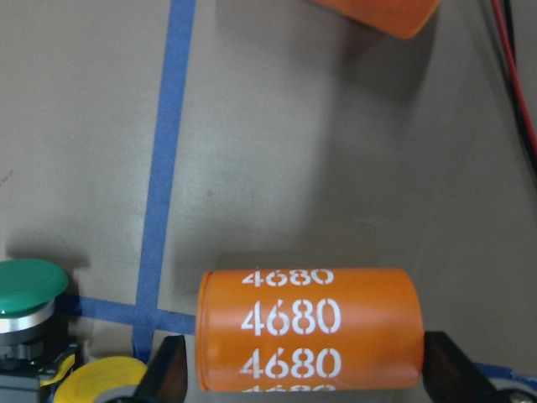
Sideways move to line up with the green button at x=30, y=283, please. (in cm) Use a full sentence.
Seen from the wrist camera, the green button at x=30, y=283 is offset from the fingertips by 10.8 centimeters to the left.

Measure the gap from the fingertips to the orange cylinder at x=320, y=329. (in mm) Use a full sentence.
Measured from the fingertips, the orange cylinder at x=320, y=329 is 35 millimeters away.

